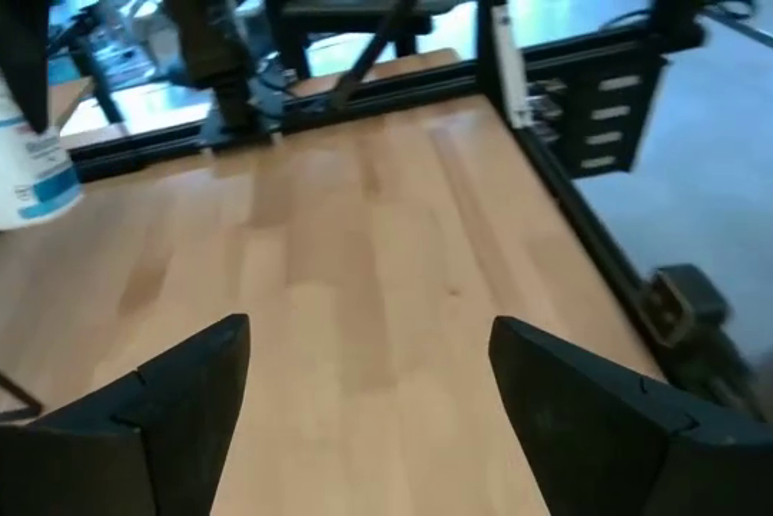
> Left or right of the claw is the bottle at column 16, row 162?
left
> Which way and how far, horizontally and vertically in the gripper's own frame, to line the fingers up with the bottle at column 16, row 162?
17.5 cm to the left, then 2.2 cm up
